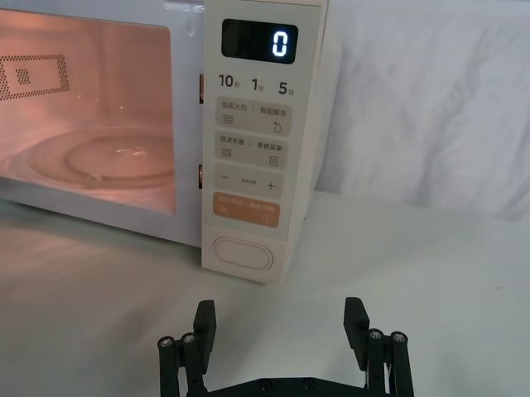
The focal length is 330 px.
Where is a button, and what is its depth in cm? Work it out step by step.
Location: (244, 254)
Opposite edges: (213, 247), (272, 260)
Size in the image = sqrt((272 - 213)**2 + (260 - 247)**2) = 60 px
True size ~ 5.6 cm
Distance = focal length * true size / size in the image = 330 * 5.6 / 60 = 30.8 cm
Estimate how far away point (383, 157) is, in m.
0.57
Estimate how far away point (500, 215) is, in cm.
56.2
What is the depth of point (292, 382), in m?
0.12
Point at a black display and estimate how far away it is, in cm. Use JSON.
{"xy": [259, 40], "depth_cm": 21.7}
